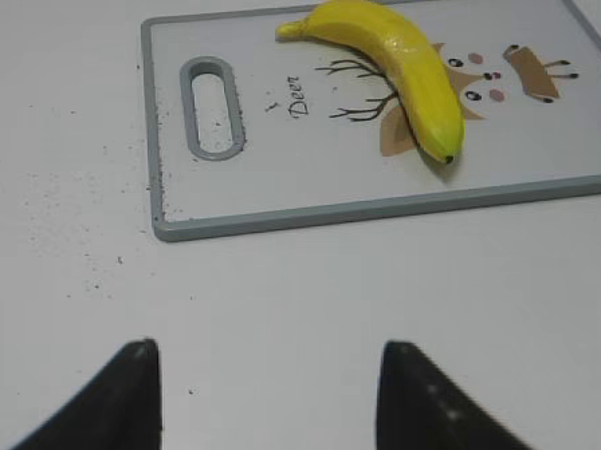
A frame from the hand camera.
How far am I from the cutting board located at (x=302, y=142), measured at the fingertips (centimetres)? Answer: 34.7 cm
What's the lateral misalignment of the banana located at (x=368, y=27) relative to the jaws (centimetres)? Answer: 7.7 cm right
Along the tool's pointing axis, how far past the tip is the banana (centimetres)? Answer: 40.3 cm
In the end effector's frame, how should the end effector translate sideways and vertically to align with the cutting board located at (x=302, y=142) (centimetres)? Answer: 2.7 cm right; 3.9 cm down
